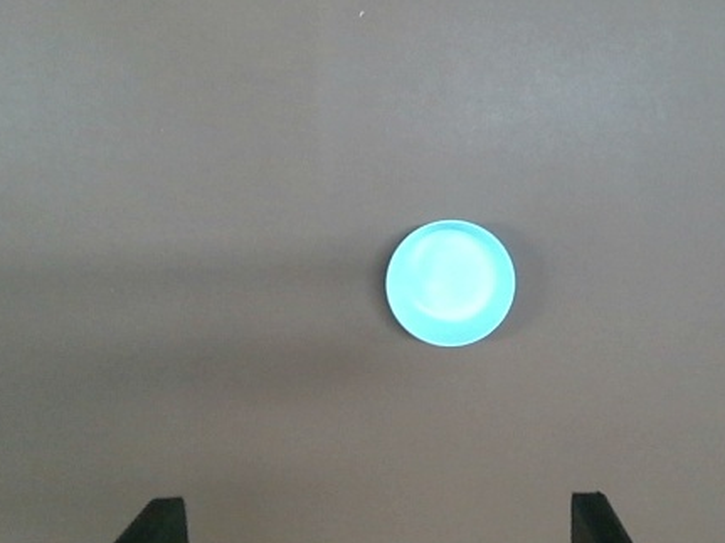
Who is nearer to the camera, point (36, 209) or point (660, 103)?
point (660, 103)
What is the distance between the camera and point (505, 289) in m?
0.614 m
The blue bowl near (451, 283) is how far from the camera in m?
0.640 m
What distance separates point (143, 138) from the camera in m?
0.659 m
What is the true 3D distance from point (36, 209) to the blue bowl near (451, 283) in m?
0.424 m
